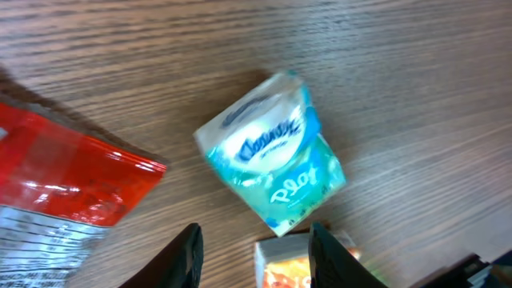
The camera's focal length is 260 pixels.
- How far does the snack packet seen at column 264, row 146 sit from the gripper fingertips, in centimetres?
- 3.4 cm
